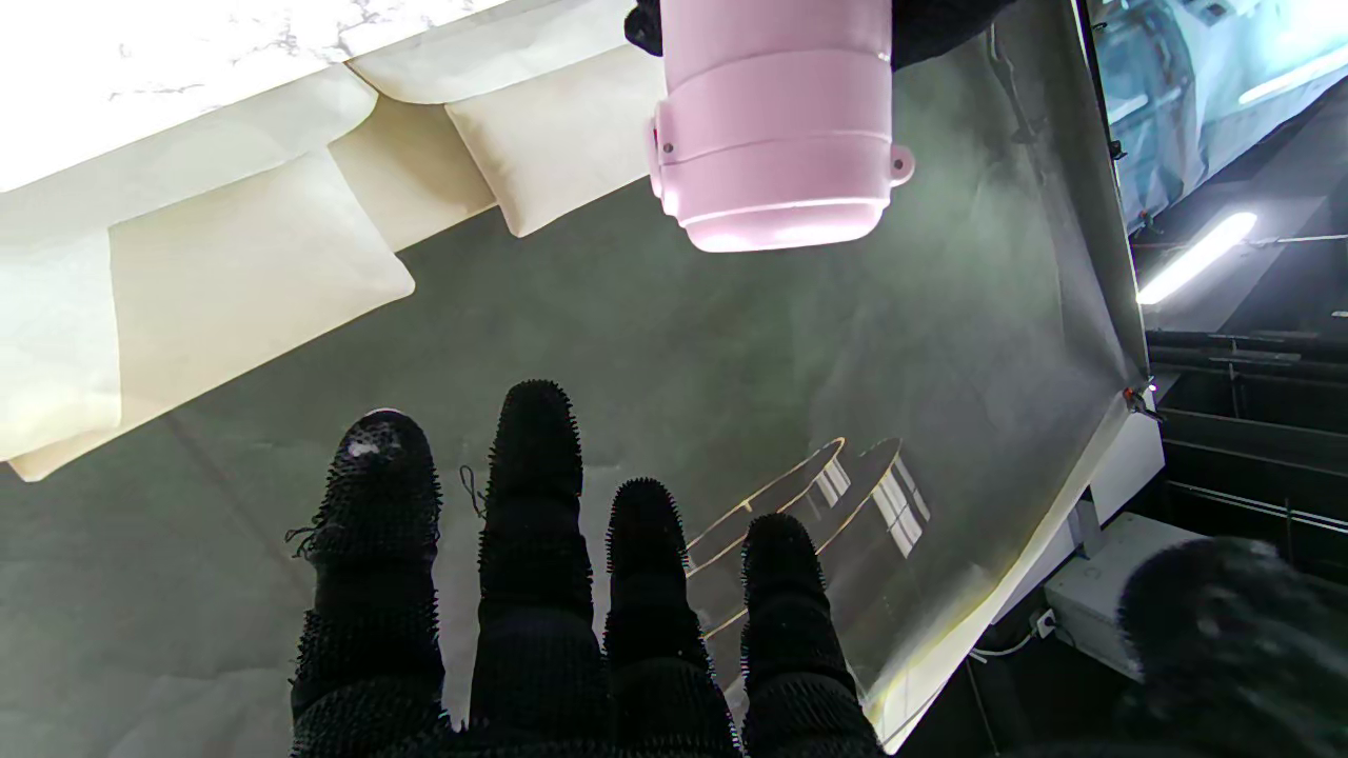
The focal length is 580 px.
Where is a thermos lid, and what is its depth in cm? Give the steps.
Location: (777, 158)
Endpoints: (770, 55), (791, 247)
Size in the image = sqrt((791 - 770)^2 + (247 - 55)^2) = 193 px
Real size ≈ 5.0 cm
Depth = focal length * real size / size in the image = 580 * 5.0 / 193 = 15.0 cm
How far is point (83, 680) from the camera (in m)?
0.442
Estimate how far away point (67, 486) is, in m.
0.436
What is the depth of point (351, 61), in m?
0.526
